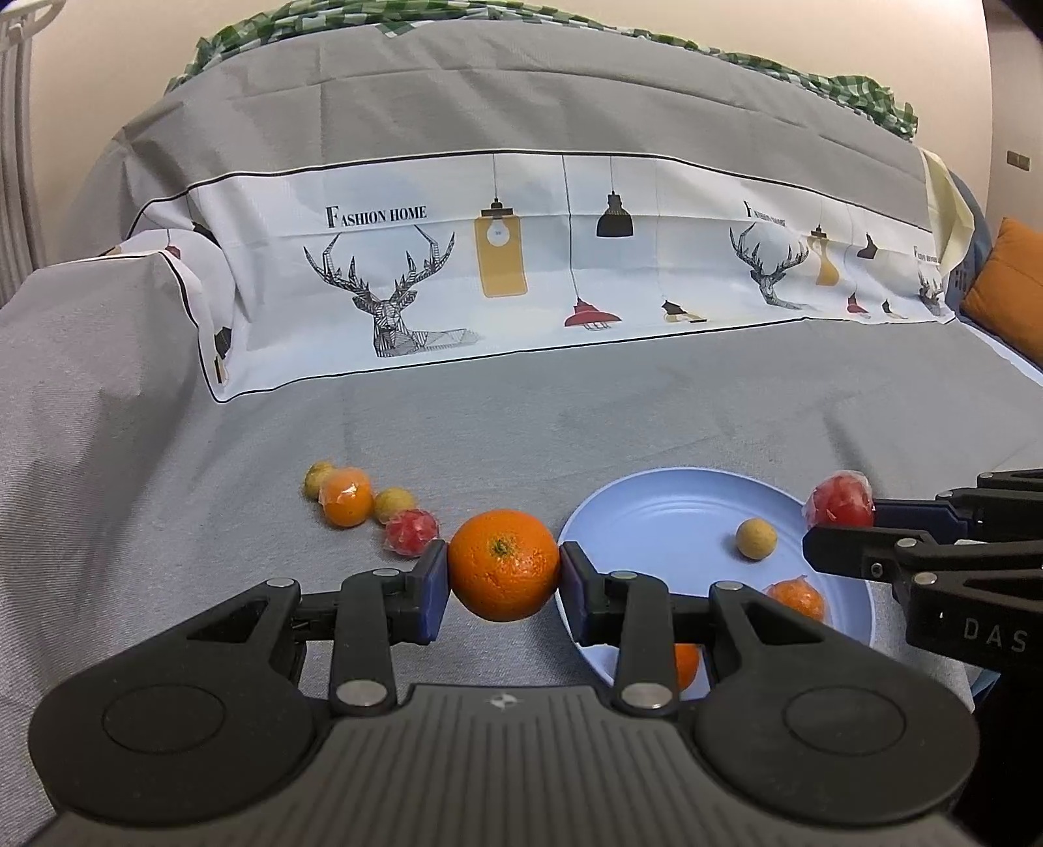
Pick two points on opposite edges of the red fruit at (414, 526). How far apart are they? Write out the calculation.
True span ≈ 3.2 cm
Edge pixels: (392, 550), (428, 512)
Apparent span = √((428 − 392)² + (550 − 512)²) = 52 px
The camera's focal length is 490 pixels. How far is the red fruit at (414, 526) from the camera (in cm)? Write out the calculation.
Depth = focal length × true span / apparent span = 490 × 3.2 / 52 = 30.2 cm
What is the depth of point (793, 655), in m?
0.063
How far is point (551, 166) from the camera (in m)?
0.580
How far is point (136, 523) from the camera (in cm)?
26.0
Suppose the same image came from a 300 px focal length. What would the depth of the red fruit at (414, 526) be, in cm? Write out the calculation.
Depth = focal length × true span / apparent span = 300 × 3.2 / 52 = 18.5 cm
